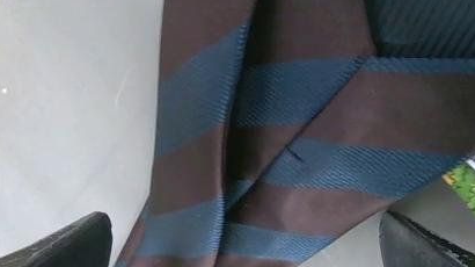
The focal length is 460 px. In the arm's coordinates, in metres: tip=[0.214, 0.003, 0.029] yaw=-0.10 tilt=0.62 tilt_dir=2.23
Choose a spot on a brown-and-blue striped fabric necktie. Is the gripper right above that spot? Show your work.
Brown-and-blue striped fabric necktie: at (334, 74)
Spot straight below the gripper: (251, 213)
Error right in the image ≈ 0.026 m
Error up in the image ≈ 0.052 m
Image right, in the arm's axes = (cos(yaw), sin(yaw)) = (cos(-0.10), sin(-0.10)) = (0.995, -0.100)
Image up, in the arm's axes = (-sin(yaw), cos(yaw)) = (0.100, 0.995)
Move = error right × image right + error up × image up = 0.026 × (0.995, -0.100) + 0.052 × (0.100, 0.995) = (0.031, 0.049) m
Goal = tip + move = (0.214, 0.003) + (0.031, 0.049) = (0.245, 0.052) m
Length of the move = √(0.031² + 0.049²) = 0.058 m
Lined up (within 0.02 m)? 0.058 ≥ 0.02, so no
